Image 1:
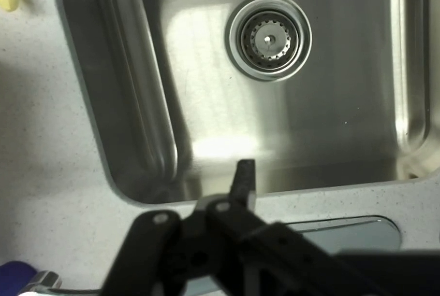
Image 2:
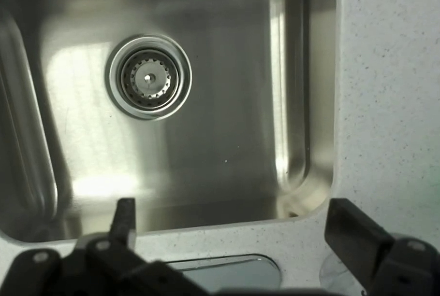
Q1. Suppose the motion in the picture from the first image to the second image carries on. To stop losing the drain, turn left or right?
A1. left

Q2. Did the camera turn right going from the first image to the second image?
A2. yes

